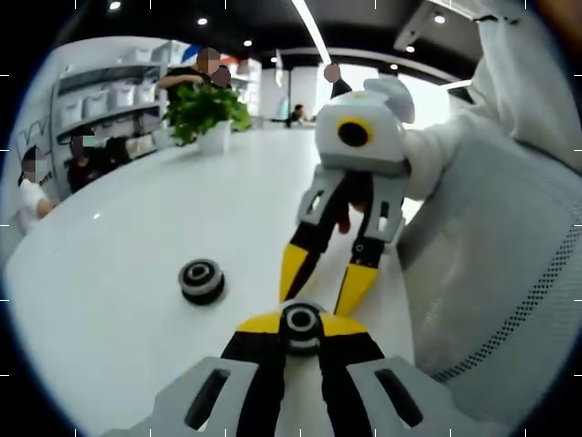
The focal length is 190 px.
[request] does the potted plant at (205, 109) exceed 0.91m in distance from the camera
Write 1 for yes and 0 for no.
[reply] 0
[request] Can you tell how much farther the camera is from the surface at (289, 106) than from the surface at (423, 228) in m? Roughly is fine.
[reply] 1.58m
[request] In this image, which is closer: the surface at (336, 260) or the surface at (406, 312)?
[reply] the surface at (406, 312)
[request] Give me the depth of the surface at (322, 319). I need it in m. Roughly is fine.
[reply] 0.10m
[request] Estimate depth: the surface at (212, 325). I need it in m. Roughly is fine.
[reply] 0.13m
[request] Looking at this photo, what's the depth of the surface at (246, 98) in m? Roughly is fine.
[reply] 3.38m
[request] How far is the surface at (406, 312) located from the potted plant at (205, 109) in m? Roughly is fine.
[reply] 0.76m
